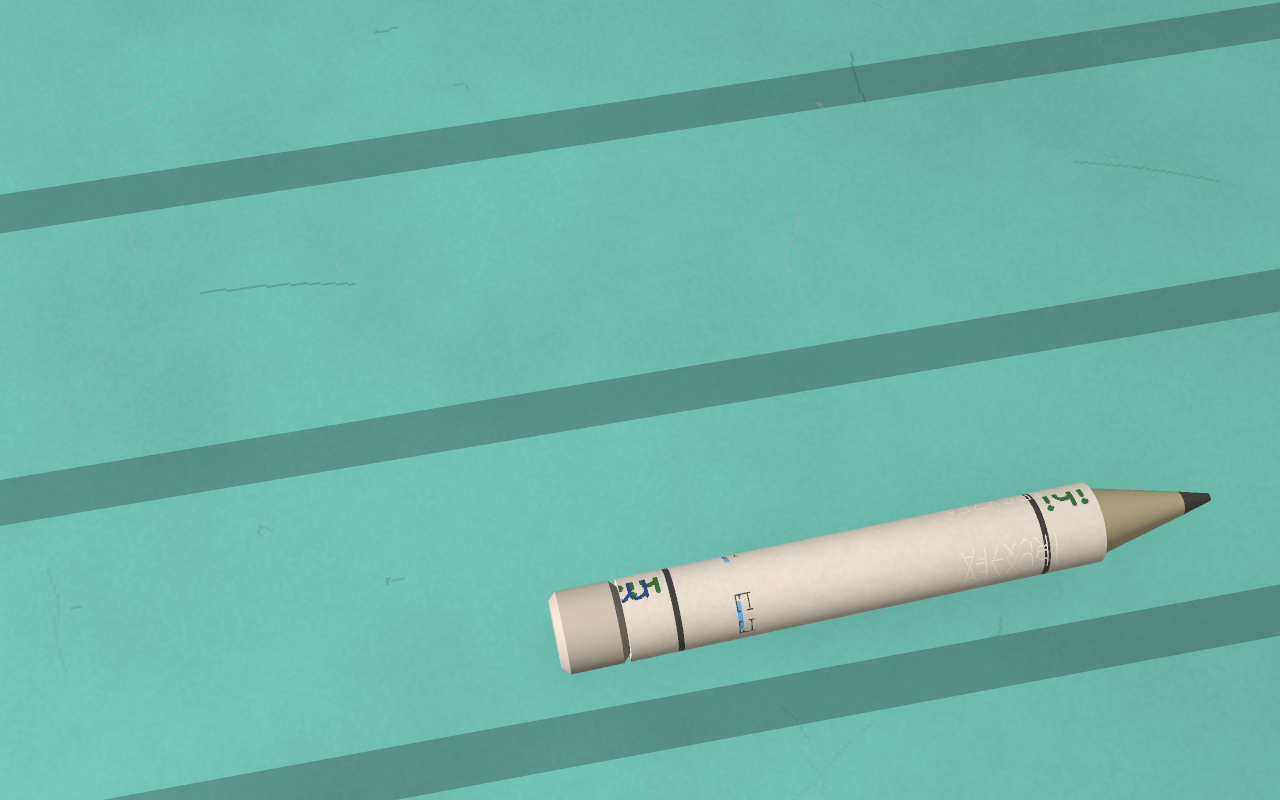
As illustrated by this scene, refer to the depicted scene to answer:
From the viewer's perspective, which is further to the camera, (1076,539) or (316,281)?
(316,281)

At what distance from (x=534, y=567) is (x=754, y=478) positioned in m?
0.03

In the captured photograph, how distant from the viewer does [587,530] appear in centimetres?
22.0

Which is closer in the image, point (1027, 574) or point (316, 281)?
point (1027, 574)

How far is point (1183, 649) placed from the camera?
0.21 meters

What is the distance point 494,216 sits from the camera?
0.24 meters

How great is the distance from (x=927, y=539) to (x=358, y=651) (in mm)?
76

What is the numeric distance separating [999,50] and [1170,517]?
0.270 feet

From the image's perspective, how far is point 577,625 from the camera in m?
0.20

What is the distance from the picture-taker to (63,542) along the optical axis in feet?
0.72

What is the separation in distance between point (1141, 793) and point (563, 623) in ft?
0.25

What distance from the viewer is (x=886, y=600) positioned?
209 mm

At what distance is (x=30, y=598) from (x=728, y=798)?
9.7cm

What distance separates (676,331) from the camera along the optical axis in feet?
0.77

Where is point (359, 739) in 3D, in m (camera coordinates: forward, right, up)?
(0.208, -0.036, -0.044)

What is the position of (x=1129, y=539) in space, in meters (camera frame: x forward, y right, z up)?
(0.214, 0.065, -0.019)

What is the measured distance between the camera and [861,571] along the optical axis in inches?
8.16

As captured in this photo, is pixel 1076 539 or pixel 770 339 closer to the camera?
pixel 1076 539

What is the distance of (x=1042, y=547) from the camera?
210 millimetres

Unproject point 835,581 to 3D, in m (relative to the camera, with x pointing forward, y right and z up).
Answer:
(0.207, 0.025, -0.023)

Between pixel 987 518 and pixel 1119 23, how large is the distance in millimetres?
94
